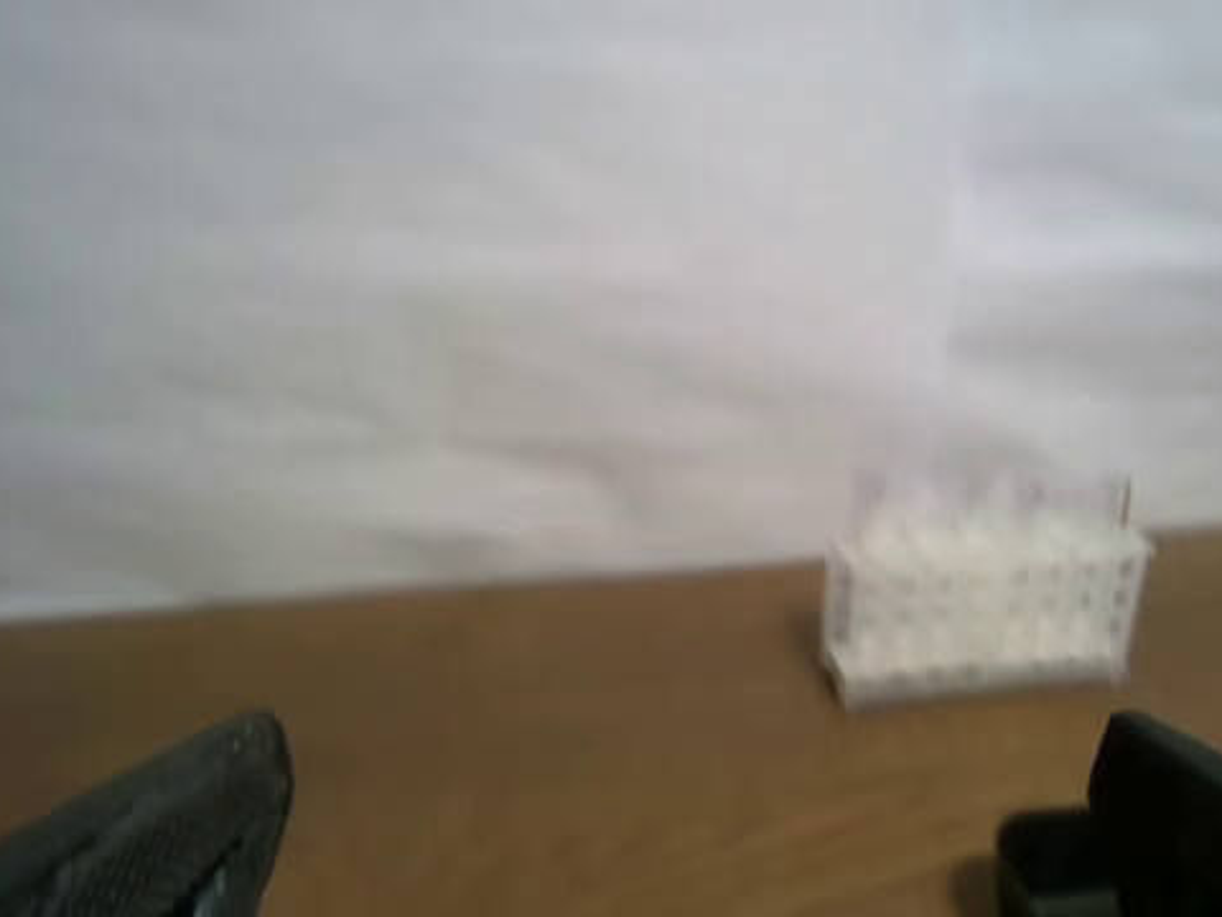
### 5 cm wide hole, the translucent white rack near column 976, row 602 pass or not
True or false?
False

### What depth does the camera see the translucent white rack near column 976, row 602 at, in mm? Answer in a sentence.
In this image, the depth of the translucent white rack near column 976, row 602 is roughly 460 mm.

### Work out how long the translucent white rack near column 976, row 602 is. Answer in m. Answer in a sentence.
The estimate for the length of the translucent white rack near column 976, row 602 is 0.183 m.

